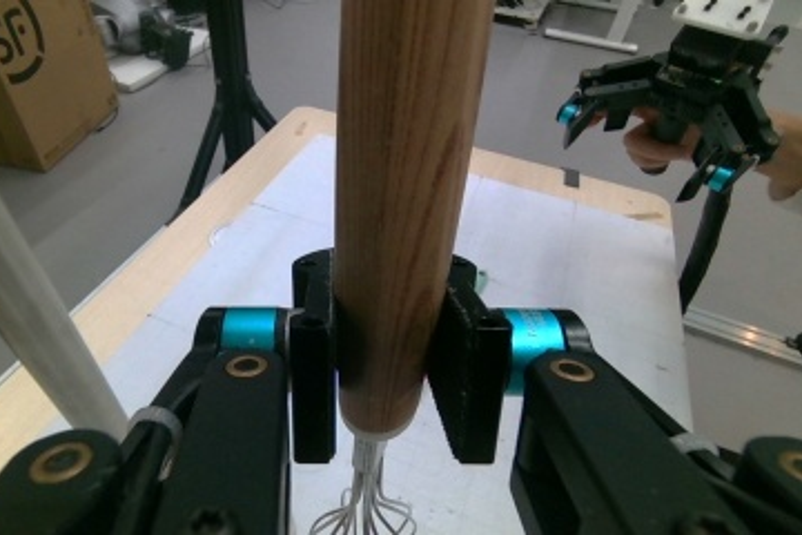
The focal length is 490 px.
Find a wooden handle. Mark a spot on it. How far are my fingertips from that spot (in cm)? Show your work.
Where the fingertips would meet: pixel (373, 298), depth: about 11.4 cm
Wooden handle: pixel (415, 41), depth: about 6.1 cm
Ahead = object depth - fingertip depth = 6.1 - 11.4 = -5.3 cm
Right of the fingertips: about 0.1 cm
Down from the fingertips: about -3.6 cm
Straight-line distance = sqrt(ahead^2 + right^2 + down^2) = sqrt((-5.3)^2 + 0.1^2 + (-3.6)^2) = 6.4 cm
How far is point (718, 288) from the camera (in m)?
1.372
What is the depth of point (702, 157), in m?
0.387
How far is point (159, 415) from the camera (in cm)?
6.7
